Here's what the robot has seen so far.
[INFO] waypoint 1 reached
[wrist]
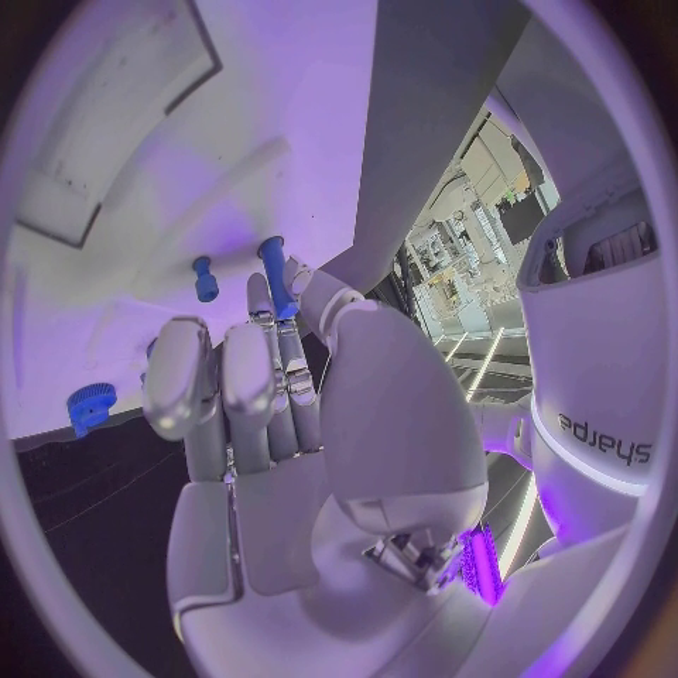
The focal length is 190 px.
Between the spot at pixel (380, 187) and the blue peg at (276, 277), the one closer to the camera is the blue peg at (276, 277).
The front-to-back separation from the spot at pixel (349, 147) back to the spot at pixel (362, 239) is 14 cm.
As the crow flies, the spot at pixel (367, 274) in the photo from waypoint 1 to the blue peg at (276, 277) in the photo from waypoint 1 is 34 cm.
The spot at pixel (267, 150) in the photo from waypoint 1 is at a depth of 7 cm.
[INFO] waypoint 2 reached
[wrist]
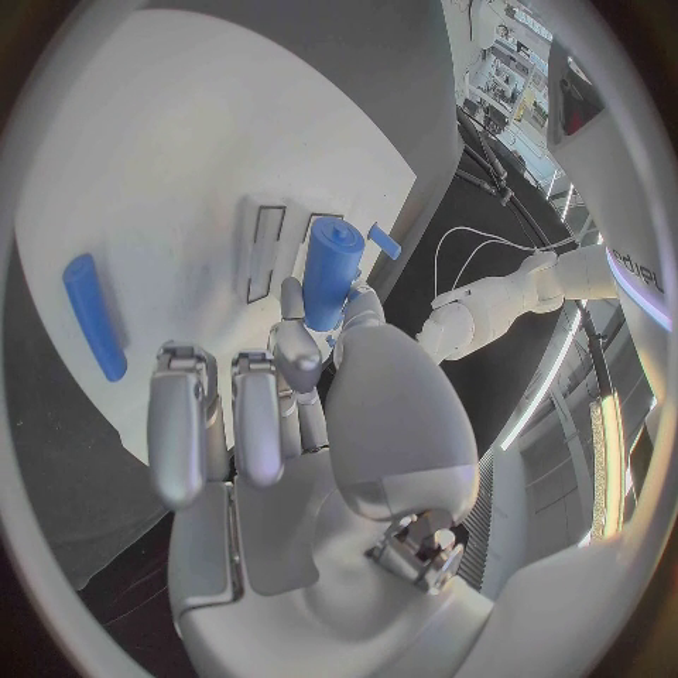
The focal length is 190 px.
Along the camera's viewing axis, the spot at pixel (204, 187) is 6 cm out.
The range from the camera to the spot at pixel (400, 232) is 35 cm.
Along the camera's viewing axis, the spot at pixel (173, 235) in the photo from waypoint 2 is 6 cm out.
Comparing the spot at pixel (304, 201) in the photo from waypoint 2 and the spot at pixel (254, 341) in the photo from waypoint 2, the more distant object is the spot at pixel (254, 341) in the photo from waypoint 2.
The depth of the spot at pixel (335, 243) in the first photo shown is 20 cm.
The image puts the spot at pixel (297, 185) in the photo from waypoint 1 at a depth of 10 cm.
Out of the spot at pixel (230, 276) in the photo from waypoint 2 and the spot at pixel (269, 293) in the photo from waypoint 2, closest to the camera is the spot at pixel (230, 276) in the photo from waypoint 2.
